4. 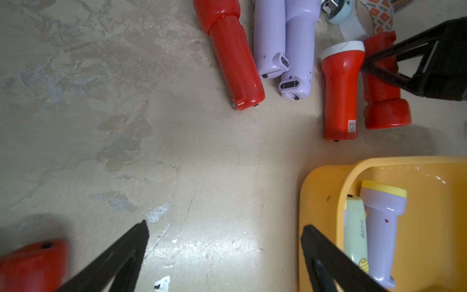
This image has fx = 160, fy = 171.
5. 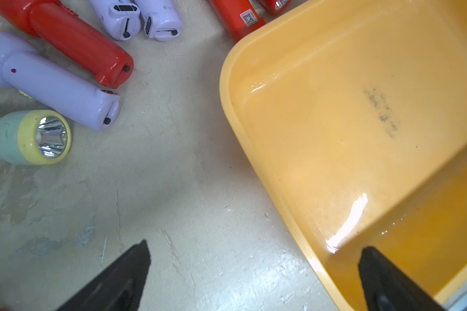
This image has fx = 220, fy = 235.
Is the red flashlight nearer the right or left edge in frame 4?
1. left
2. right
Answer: 2. right
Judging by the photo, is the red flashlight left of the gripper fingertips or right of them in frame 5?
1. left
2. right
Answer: 1. left
